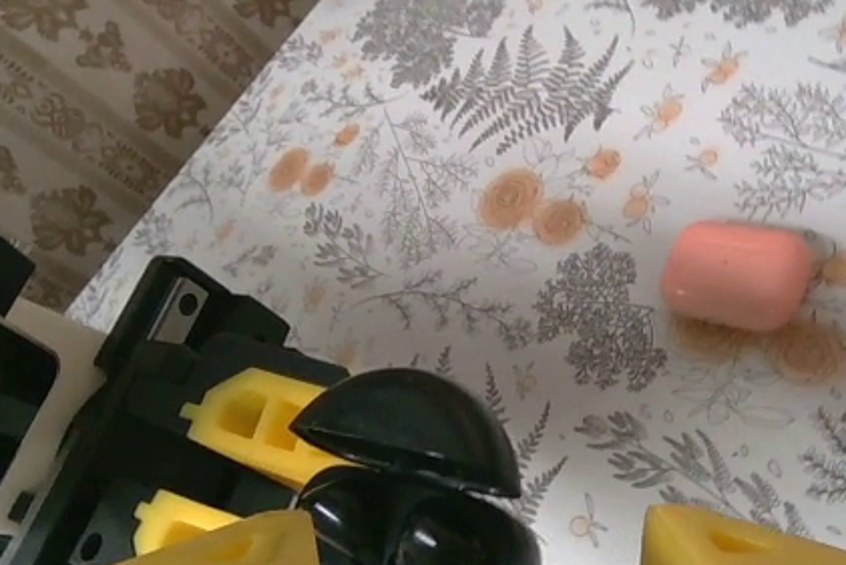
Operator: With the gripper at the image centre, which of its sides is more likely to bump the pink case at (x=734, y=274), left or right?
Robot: right
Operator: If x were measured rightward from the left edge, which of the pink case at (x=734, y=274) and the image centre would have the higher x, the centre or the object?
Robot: the object
